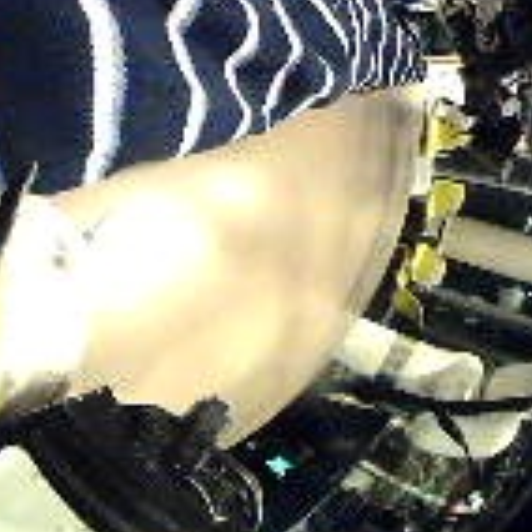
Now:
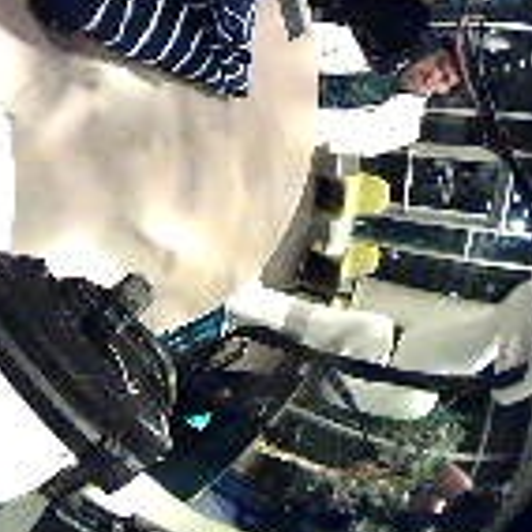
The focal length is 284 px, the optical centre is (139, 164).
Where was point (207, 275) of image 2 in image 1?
[301, 369]
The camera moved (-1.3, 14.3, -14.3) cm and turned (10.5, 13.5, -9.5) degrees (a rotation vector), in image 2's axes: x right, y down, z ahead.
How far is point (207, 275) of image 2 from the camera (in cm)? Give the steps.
Match in image 1: (301, 369)
Lens distortion: too large to triangulate
Depth by eye: about 36.9 cm
